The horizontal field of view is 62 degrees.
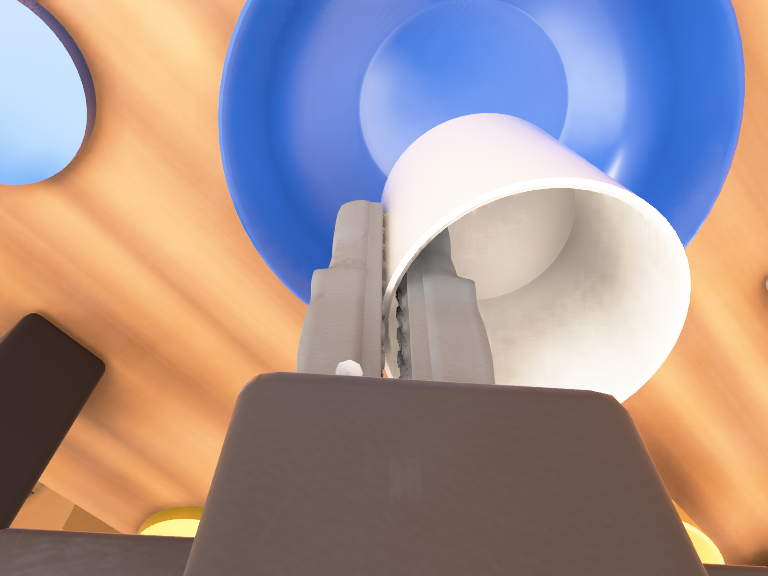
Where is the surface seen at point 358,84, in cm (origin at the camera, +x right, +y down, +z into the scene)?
(-1.1, -8.4, 26.5)

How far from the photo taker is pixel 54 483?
40.3 centimetres

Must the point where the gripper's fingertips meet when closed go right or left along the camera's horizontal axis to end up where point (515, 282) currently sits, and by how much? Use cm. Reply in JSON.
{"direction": "right", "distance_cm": 3.7}

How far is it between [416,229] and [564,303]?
6.7cm

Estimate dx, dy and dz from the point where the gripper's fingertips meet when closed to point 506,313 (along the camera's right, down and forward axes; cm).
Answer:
(3.4, 2.2, 1.7)

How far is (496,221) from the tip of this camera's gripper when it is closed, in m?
0.03

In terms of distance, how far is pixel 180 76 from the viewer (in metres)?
0.27

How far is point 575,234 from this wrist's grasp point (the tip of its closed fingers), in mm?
53

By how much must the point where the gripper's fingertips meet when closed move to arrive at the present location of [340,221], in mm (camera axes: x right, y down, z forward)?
(-12, -1, -16)

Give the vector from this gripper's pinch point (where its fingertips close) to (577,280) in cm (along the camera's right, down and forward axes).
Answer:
(5.1, 1.3, 0.7)

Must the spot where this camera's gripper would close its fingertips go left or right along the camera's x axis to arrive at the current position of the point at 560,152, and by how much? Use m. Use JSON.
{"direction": "right", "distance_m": 0.036}

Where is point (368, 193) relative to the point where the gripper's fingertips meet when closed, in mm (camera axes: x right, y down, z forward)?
(-8, -27, 117)

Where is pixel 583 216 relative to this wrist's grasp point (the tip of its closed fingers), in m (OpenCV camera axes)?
(0.053, -0.005, 0.006)

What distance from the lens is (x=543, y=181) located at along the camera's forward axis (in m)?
0.12

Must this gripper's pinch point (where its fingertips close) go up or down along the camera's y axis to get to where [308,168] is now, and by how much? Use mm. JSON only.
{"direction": "up", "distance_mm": 36}

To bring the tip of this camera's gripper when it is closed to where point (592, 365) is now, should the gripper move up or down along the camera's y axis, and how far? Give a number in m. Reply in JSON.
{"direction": "down", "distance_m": 0.034}

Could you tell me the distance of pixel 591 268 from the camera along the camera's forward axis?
6.71 inches

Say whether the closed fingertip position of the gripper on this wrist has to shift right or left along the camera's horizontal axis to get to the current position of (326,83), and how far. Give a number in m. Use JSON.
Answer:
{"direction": "left", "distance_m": 0.025}

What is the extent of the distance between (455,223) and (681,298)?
0.06m
